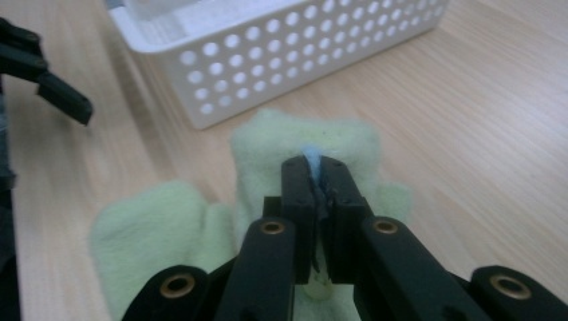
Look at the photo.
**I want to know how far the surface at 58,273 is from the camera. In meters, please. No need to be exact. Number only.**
0.18

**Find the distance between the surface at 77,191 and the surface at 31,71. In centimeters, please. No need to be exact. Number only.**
9

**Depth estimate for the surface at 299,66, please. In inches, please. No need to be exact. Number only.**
9

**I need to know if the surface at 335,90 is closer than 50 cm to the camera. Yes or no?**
Yes

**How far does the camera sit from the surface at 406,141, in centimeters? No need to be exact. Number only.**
22

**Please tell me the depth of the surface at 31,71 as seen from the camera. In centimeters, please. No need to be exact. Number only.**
20

